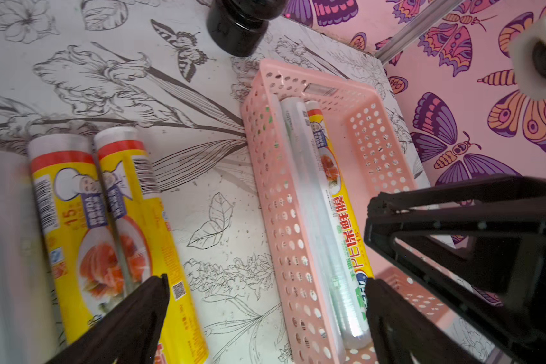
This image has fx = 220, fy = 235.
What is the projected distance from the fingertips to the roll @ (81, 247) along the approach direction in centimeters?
Approx. 5.3 cm
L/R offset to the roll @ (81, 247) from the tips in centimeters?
13.5 cm left
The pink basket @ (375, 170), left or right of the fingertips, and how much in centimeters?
19.1 cm right
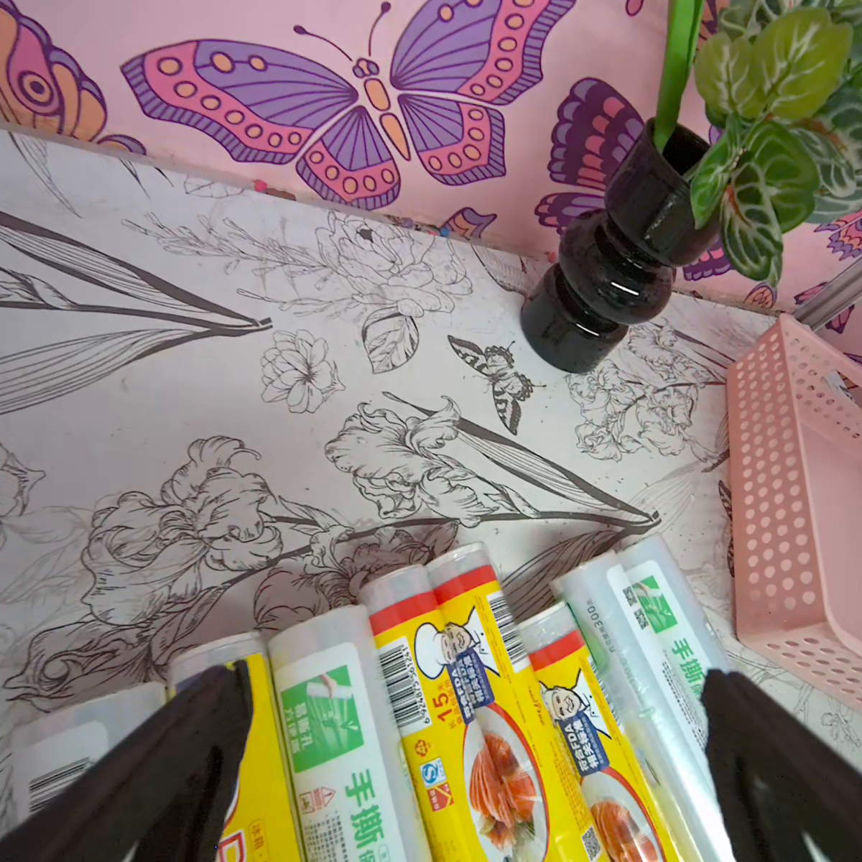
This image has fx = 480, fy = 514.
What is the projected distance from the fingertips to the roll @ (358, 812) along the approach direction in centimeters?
Approx. 4.5 cm
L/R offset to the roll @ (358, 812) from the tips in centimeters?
4.8 cm left
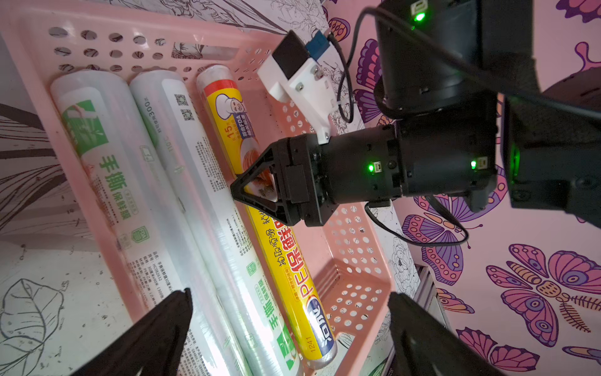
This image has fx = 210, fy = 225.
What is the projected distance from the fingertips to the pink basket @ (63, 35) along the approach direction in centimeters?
Approx. 9.6 cm
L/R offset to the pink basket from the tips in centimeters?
14.3 cm left
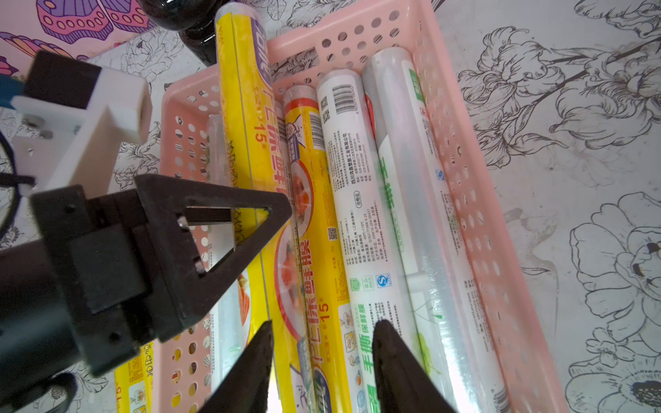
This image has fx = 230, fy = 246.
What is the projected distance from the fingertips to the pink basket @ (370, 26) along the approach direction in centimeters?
Approx. 18.0 cm
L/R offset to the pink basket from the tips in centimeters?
3.8 cm right
